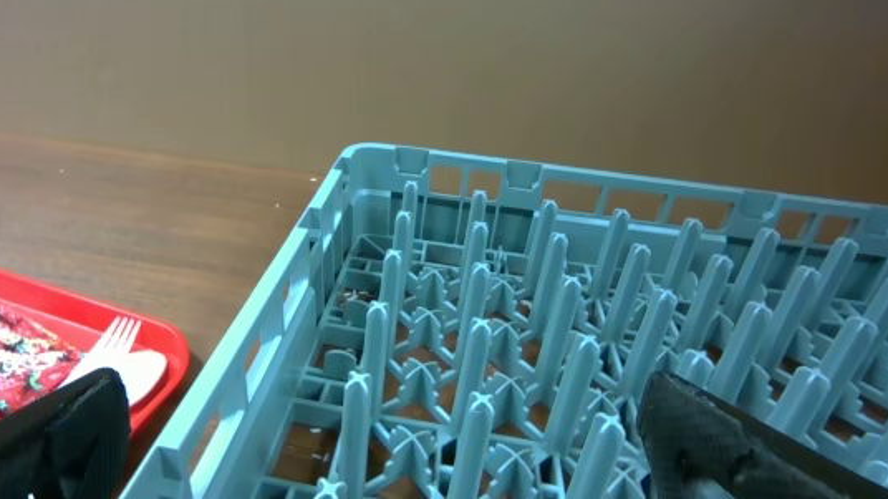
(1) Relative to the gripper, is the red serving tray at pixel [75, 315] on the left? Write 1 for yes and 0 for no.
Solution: 1
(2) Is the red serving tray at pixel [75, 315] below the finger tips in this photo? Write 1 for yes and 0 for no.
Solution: 0.
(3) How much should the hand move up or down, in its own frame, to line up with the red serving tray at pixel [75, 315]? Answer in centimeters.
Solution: The gripper's vertical error to the red serving tray at pixel [75, 315], expressed in its own frame, is 16.0 centimeters down.
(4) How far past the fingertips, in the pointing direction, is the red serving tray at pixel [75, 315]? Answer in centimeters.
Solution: Moving straight along its axis, the tool tip reaches the level of the red serving tray at pixel [75, 315] after 23.5 centimeters.
